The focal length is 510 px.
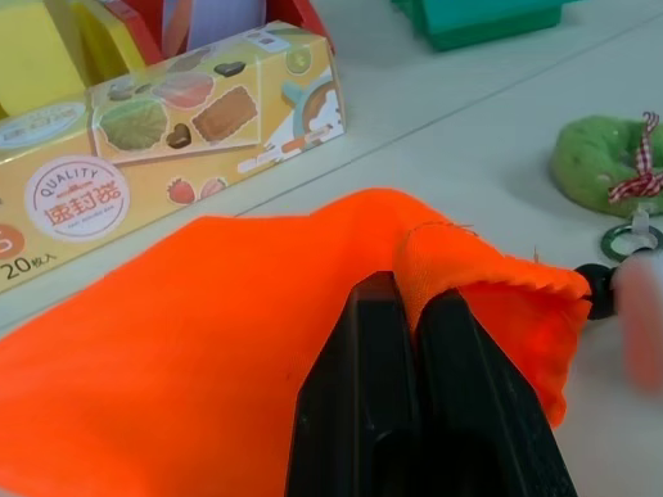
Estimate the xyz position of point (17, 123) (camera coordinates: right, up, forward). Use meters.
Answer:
(-0.160, 0.064, 0.261)

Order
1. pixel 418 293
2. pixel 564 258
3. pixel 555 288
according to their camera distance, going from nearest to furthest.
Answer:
pixel 418 293 < pixel 555 288 < pixel 564 258

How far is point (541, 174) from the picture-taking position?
0.246 meters

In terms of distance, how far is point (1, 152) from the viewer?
237 mm

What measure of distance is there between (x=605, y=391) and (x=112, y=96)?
25.9cm

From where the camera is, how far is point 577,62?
331mm

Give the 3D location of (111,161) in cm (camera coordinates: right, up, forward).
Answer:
(-10.9, 4.3, 25.3)

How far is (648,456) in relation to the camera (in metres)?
0.136

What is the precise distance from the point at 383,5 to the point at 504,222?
1.168 feet

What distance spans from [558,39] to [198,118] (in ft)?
0.888

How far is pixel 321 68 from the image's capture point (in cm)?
28.6

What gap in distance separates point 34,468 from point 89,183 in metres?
0.143

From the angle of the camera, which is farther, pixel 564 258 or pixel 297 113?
pixel 297 113

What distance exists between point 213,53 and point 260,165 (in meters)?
0.068

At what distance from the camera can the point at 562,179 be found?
22.9 cm

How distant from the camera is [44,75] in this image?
304 millimetres

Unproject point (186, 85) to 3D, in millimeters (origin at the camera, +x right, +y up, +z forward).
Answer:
(-73, 83, 259)

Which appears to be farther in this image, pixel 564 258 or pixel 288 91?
pixel 288 91

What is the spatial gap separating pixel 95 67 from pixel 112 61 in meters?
0.025

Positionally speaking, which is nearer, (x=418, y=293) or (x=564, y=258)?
(x=418, y=293)

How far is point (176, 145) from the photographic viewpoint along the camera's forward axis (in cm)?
26.6

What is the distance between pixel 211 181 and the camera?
28.4cm

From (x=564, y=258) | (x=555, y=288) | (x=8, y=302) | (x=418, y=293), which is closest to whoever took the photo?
(x=418, y=293)
